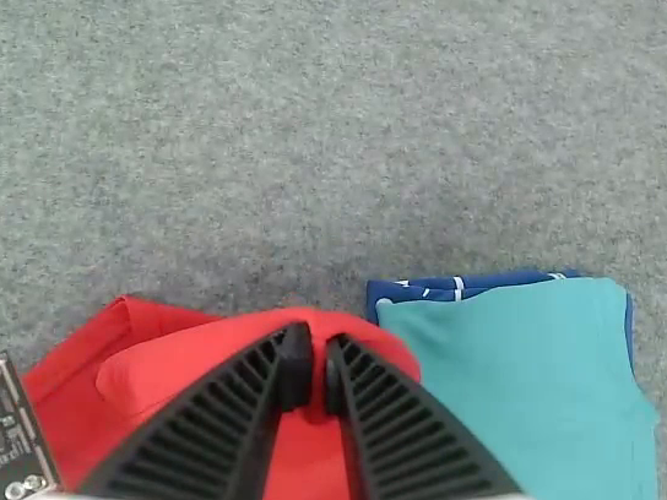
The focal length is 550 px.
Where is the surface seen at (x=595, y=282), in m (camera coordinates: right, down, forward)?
(0.174, 0.022, 0.364)

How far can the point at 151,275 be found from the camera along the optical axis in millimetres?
360

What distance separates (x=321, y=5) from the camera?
0.445 m

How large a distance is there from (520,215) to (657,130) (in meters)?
0.150

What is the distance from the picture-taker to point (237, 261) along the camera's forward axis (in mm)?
370

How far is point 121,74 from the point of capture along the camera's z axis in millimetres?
405

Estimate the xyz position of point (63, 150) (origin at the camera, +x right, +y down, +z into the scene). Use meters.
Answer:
(-0.183, -0.068, 0.382)

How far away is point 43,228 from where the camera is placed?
14.23 inches

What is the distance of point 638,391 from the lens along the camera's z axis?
1.181ft

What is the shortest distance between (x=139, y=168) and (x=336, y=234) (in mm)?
142

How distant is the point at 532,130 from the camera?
0.430m

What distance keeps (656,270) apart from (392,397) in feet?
1.232

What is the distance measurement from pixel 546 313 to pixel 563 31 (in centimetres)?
25.9

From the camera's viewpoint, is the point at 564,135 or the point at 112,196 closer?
the point at 112,196

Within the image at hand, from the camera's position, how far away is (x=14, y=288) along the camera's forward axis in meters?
0.348

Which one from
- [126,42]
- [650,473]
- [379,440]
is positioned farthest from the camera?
[126,42]

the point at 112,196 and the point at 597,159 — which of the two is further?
the point at 597,159

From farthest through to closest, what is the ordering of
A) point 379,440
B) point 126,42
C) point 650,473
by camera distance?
point 126,42 > point 650,473 > point 379,440

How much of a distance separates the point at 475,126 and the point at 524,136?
0.040 metres

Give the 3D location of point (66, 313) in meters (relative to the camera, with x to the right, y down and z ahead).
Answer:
(-0.163, 0.039, 0.346)

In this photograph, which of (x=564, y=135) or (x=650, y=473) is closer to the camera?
(x=650, y=473)

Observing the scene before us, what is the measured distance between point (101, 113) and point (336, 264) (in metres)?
0.196

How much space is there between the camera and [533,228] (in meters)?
0.403
